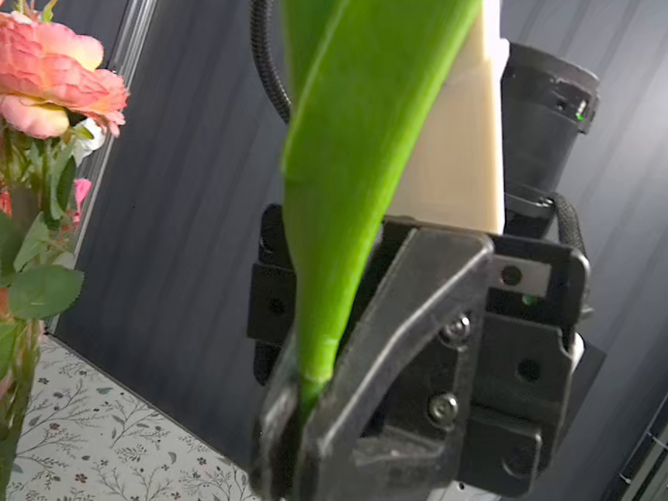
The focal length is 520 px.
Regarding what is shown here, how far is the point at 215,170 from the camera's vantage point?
2.979ft

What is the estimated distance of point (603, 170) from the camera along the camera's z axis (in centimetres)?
75.4

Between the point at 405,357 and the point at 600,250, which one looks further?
the point at 600,250

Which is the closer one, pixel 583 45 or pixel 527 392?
pixel 527 392

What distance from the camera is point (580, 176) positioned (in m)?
0.761

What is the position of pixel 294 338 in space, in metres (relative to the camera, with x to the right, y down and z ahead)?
(-0.008, 0.016, 0.103)

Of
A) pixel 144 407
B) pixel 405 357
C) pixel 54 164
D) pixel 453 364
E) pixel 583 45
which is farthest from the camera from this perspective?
pixel 144 407

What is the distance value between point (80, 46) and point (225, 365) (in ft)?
2.426

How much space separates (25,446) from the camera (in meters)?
0.704

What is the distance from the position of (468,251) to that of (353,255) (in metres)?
0.052

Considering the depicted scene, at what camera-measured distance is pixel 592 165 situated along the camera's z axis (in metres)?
0.756

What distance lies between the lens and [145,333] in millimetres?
974

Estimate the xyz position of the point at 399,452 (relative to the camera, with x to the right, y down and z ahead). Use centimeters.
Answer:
(1.5, 4.5, 12.6)

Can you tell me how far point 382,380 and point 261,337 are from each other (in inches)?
3.37

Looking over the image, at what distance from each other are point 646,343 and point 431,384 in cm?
74.6

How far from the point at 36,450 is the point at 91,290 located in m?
0.357

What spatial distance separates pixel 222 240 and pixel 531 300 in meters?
0.801

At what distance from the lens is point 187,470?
0.809 m

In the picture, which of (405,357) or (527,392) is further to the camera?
(527,392)

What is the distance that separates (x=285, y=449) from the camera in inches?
3.83

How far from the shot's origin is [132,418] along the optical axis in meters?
0.859

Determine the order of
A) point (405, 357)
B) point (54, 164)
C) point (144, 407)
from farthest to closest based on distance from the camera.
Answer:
point (144, 407) > point (54, 164) > point (405, 357)

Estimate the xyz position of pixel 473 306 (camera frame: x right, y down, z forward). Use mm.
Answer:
(36, 14, 139)
